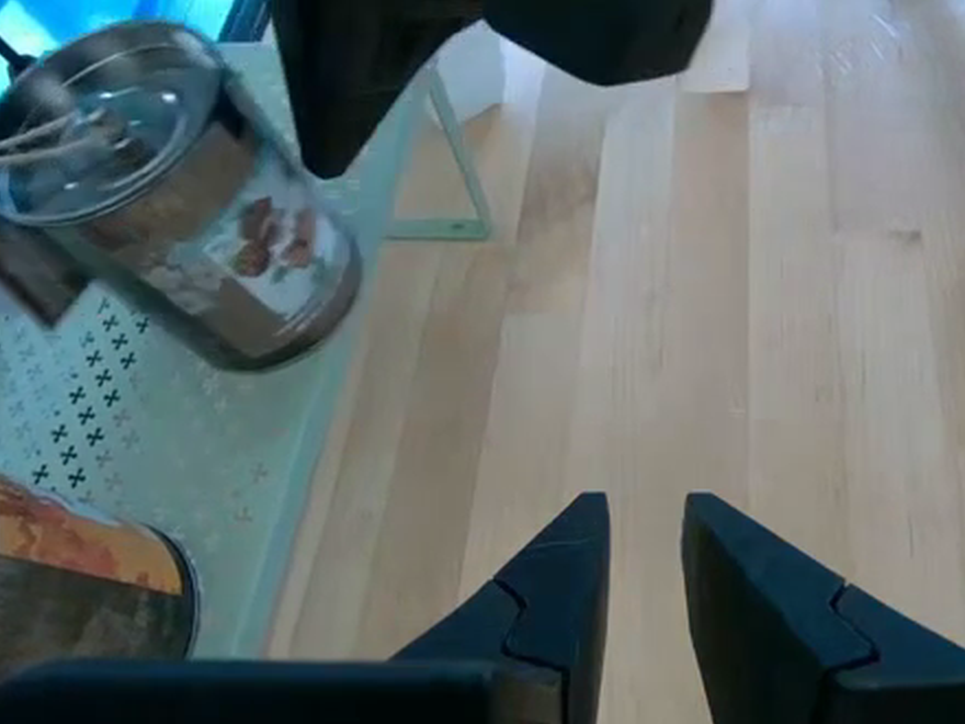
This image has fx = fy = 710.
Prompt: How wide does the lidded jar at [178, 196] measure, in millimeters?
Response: 70 mm

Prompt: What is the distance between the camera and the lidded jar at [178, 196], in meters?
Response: 0.199 m

